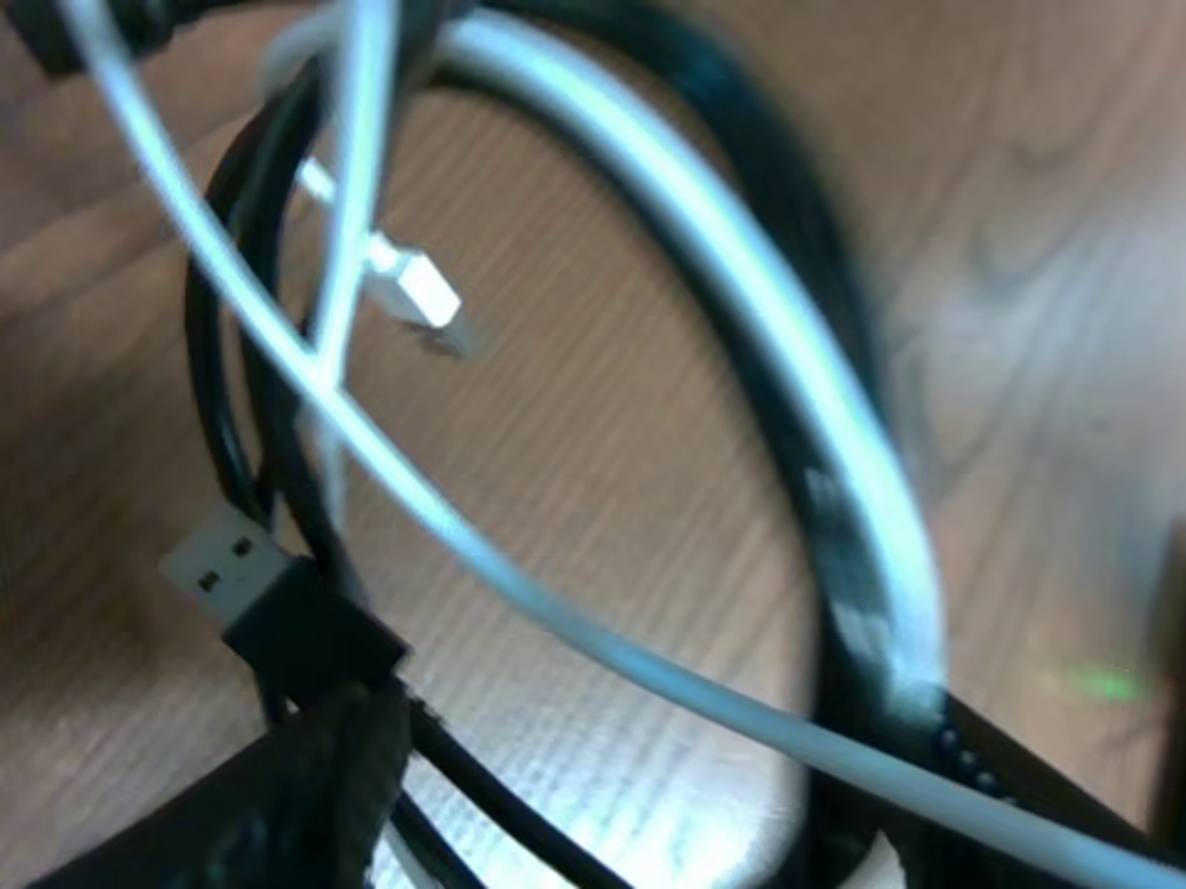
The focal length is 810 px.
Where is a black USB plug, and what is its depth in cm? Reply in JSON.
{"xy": [317, 645], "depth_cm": 10.3}
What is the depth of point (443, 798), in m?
0.188
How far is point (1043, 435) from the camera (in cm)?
33.3
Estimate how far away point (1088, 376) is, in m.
0.358
